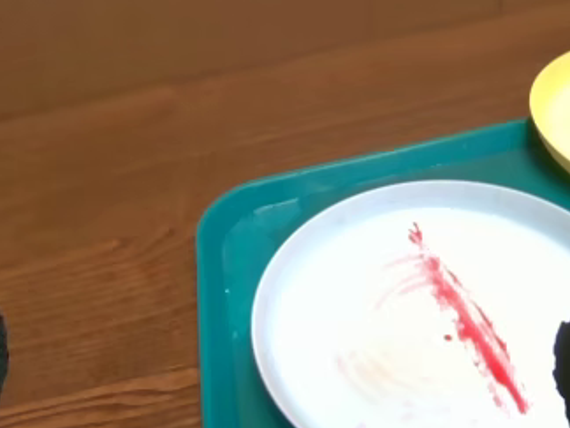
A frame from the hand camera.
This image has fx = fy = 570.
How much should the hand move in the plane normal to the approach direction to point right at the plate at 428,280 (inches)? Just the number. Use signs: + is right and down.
[3.1, 5.4]
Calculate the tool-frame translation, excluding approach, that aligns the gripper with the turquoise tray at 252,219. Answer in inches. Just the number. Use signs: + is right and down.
[-0.9, 5.9]
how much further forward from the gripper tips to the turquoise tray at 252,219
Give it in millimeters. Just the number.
250
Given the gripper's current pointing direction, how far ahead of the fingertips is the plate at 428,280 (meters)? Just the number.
0.172
